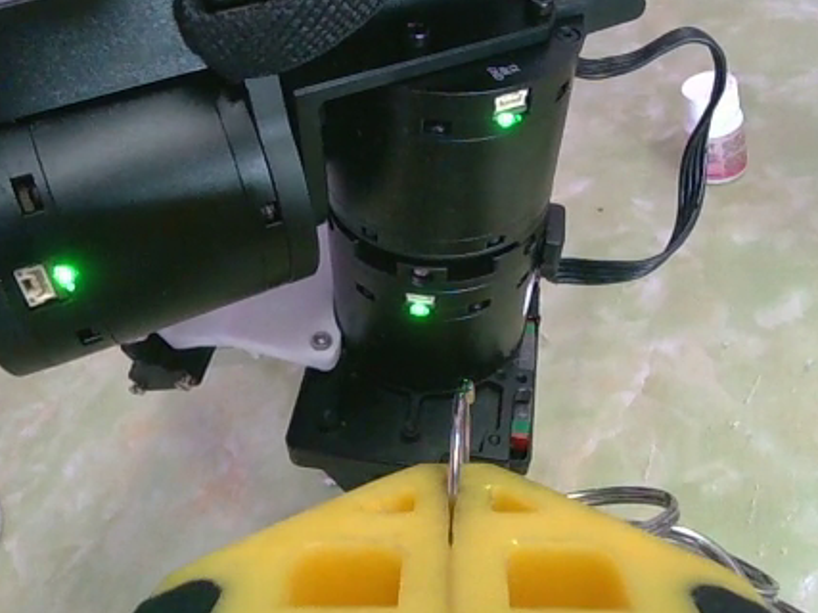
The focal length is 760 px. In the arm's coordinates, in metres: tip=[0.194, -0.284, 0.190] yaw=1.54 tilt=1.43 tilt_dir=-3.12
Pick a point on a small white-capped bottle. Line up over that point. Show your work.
Small white-capped bottle: pixel (725, 146)
Going straight down, the gripper lands: below the picture
Offset right in the picture ≈ 0.085 m
Offset up in the picture ≈ 0.258 m
Picture right, in the arm's axes = (cos(yaw), sin(yaw)) = (cos(1.54), sin(1.54)) = (0.031, 1.000)
Picture up, in the arm's axes = (-sin(yaw), cos(yaw)) = (-1.000, 0.031)
Move = offset right × picture right + offset up × picture up = 0.085 × (0.031, 1.000) + 0.258 × (-1.000, 0.031) = (-0.255, 0.093) m
Target = tip + move = (0.194, -0.284) + (-0.255, 0.093) = (-0.061, -0.191) m
Length of the move = √((-0.255)² + 0.093²) = 0.271 m
Lined up already (within 0.02 m)? 0.271 ≥ 0.02, so no
